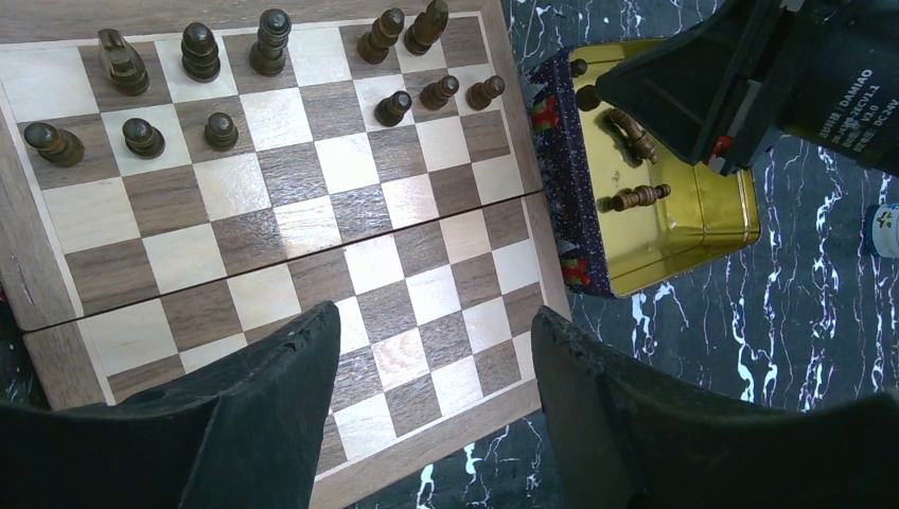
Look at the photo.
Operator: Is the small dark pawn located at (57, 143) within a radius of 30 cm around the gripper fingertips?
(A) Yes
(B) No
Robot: A
